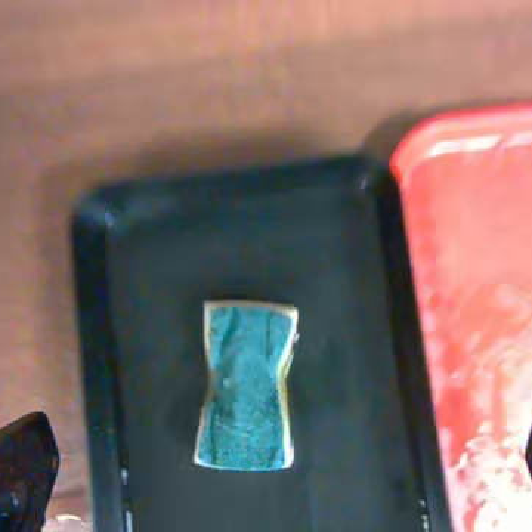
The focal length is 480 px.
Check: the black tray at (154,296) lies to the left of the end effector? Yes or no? yes
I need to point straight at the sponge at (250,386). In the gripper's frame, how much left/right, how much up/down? left by 1.0 inches, then down by 4.2 inches
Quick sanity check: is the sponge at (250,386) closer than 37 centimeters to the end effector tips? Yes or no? yes
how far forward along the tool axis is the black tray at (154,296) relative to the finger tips approximately 7.5 inches
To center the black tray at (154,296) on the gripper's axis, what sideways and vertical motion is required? left by 3.5 inches, then down by 3.0 inches
